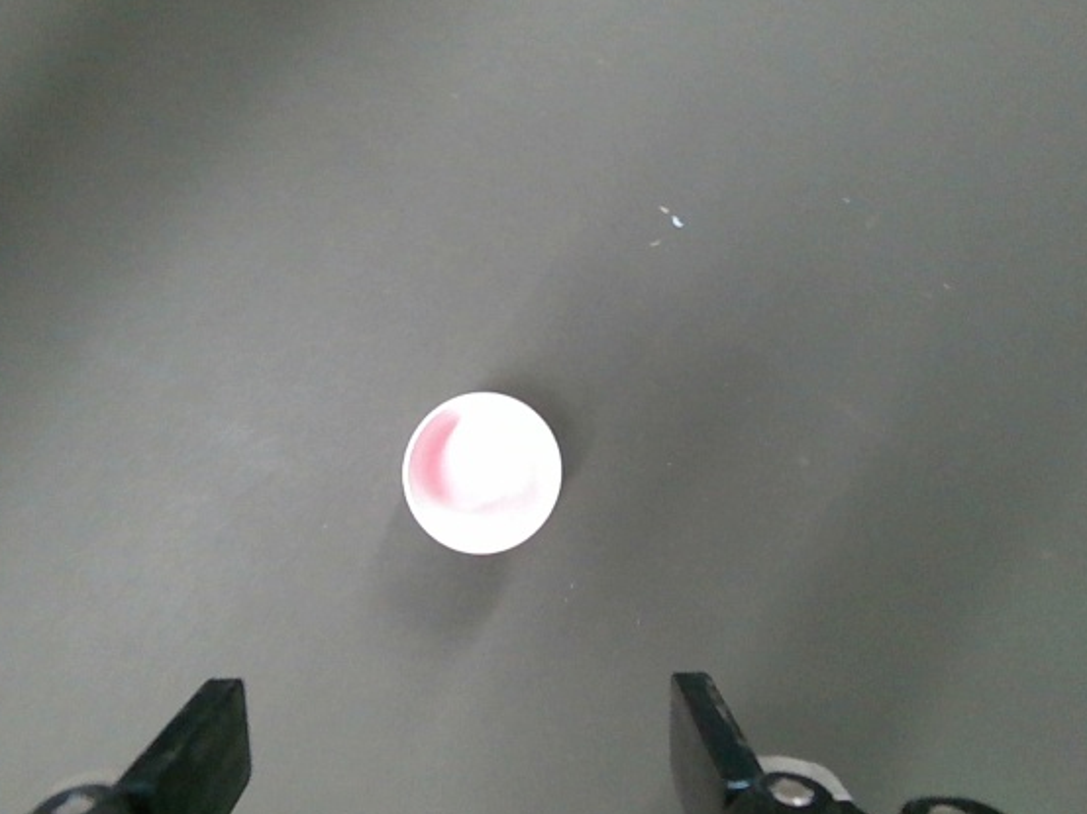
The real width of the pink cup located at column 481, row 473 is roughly 7.6 cm.
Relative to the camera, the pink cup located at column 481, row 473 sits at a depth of 40.0 cm.
